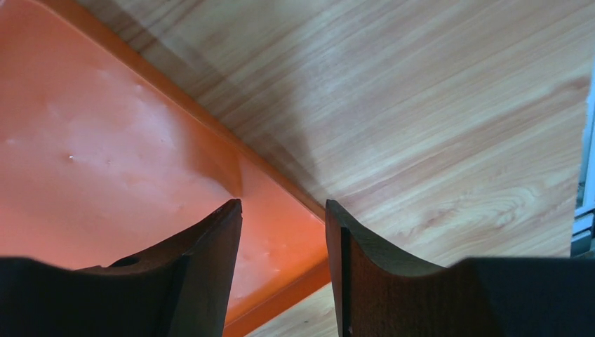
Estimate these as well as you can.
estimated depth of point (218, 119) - 13.3 centimeters
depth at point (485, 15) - 12.7 centimeters
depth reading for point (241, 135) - 13.9 centimeters
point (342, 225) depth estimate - 10.6 centimeters
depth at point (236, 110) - 13.2 centimeters
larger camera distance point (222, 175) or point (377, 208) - Point (377, 208)
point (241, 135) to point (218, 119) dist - 1.2 centimeters
